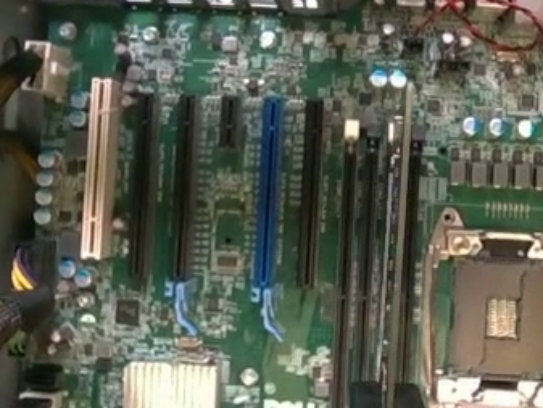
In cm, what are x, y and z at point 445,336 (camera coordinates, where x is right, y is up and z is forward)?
(8.5, -6.4, 30.7)

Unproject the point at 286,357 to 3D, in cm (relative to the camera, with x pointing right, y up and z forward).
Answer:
(0.8, -7.5, 31.7)

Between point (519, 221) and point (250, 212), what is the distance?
13.2 centimetres

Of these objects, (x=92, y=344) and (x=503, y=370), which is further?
(x=92, y=344)

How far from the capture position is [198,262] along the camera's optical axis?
320 mm

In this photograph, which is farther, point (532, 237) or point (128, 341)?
point (128, 341)

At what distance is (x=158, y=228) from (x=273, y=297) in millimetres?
66

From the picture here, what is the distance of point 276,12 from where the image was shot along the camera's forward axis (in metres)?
0.309

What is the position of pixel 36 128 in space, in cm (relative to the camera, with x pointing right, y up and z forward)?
(-11.6, 3.8, 32.4)

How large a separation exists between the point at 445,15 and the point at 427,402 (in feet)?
0.618

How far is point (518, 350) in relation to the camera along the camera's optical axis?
0.302 metres

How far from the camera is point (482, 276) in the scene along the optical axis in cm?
30.3

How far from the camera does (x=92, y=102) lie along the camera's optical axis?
1.010 feet

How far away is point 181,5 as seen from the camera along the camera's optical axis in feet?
1.022

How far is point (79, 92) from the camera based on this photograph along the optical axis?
316 mm

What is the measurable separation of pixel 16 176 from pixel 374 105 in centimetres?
17.7

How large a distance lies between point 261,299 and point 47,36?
170 millimetres

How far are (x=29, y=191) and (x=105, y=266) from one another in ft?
0.175

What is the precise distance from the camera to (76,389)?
12.93 inches

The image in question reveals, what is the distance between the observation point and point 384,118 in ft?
1.010
